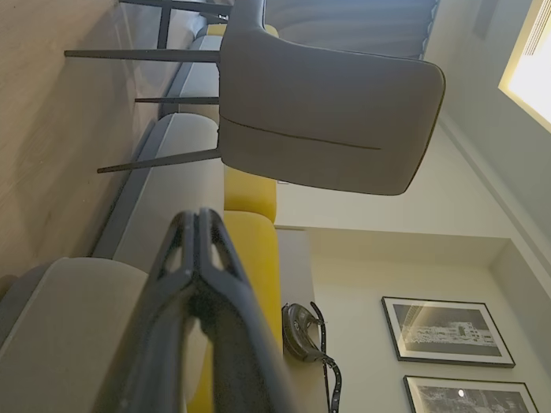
Q1. Am I right that the surface at (180,107) is closer to the camera than the surface at (441,240), or not?
A1. yep

